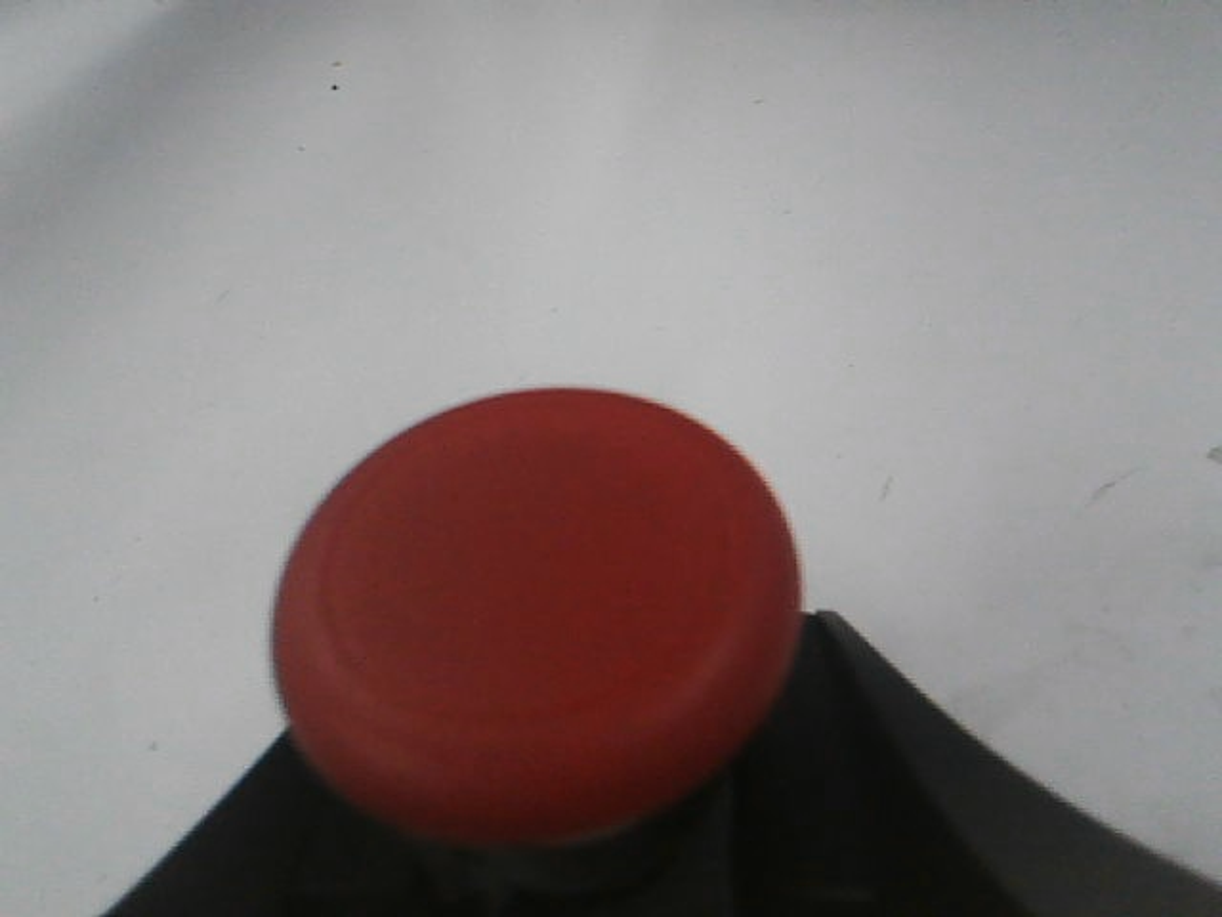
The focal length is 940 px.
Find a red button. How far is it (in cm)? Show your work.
Location: (537, 606)
Endpoints: (275, 617), (799, 617)
Apparent size = 799 - 275 = 524 px
Actual size ≈ 4.3 cm
Depth = focal length × actual size / apparent size = 940 × 4.3 / 524 = 7.7 cm
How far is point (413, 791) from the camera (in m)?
0.071
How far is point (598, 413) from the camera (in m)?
0.089
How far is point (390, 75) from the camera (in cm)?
27.9
